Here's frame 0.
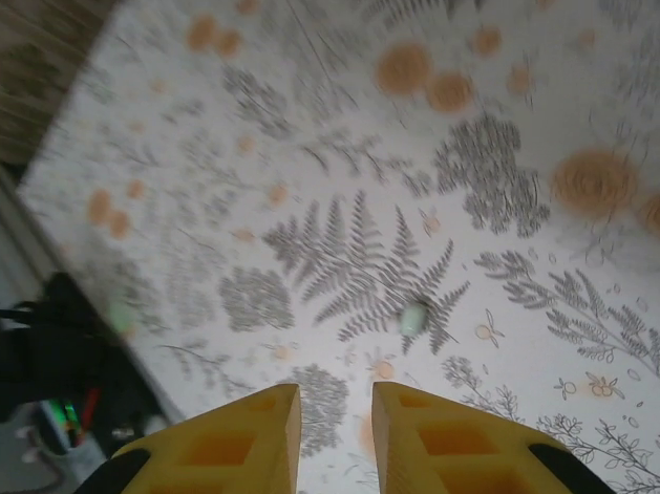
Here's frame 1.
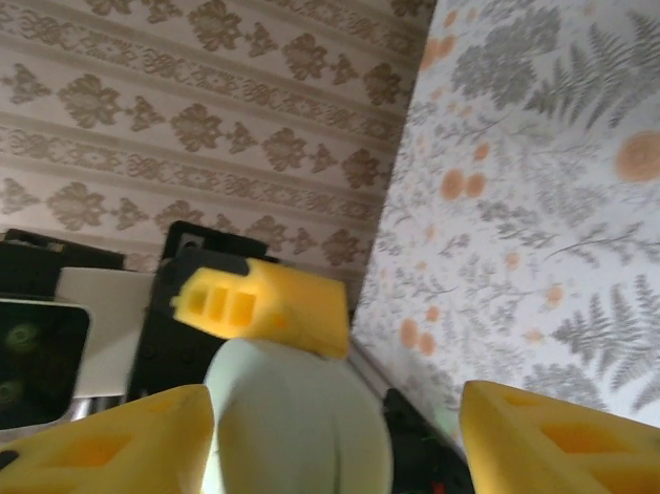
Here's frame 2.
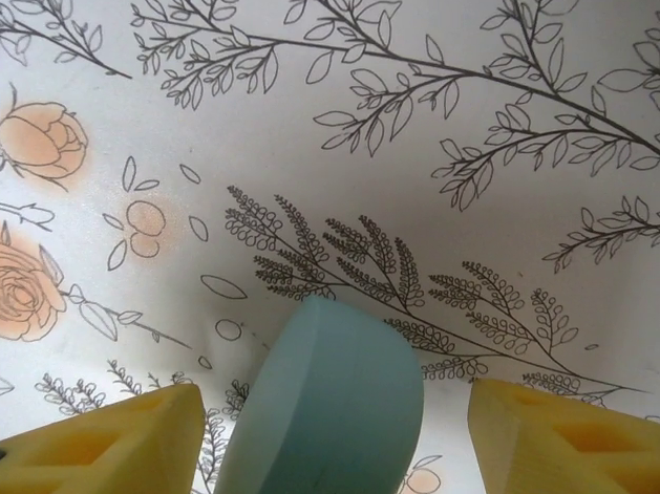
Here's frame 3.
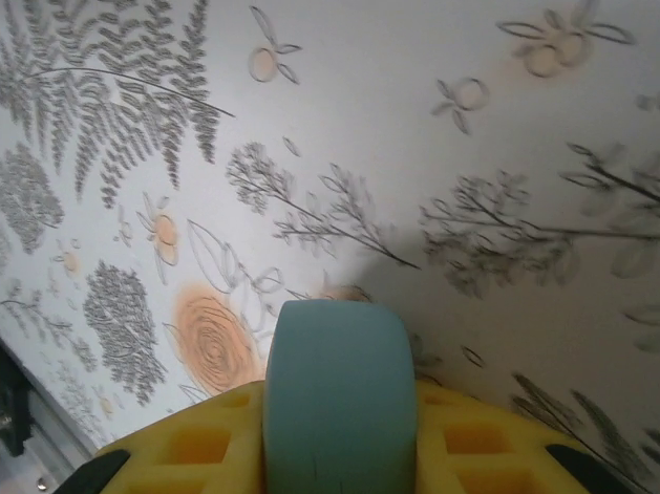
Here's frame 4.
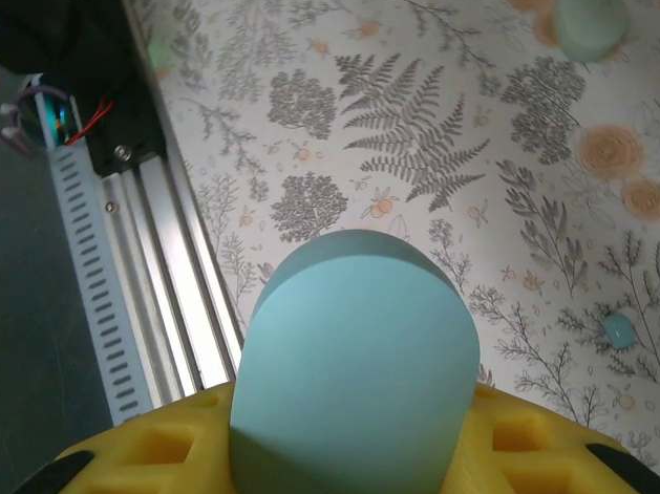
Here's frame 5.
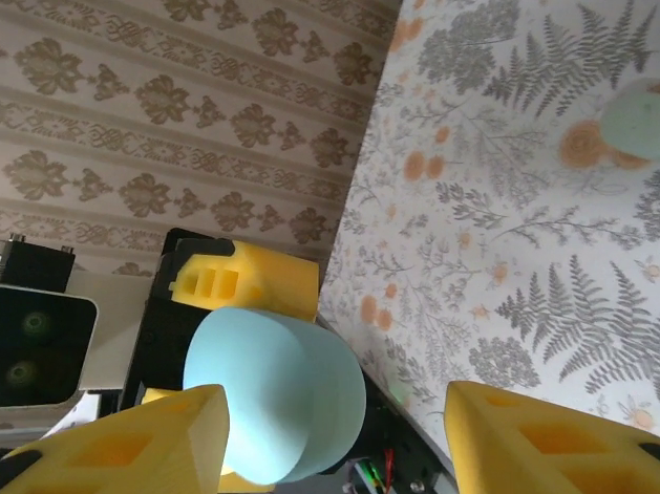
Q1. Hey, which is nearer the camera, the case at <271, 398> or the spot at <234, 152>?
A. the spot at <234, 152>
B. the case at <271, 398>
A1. B

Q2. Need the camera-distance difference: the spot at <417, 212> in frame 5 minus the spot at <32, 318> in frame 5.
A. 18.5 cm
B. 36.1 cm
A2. B

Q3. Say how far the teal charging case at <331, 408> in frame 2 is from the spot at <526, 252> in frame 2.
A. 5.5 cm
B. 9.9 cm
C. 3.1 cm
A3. A

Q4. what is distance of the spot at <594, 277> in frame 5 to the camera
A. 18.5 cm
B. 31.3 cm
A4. B

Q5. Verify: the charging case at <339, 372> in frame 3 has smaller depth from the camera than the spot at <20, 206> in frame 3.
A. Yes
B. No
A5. A

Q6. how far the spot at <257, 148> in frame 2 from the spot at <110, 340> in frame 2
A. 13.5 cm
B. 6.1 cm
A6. B

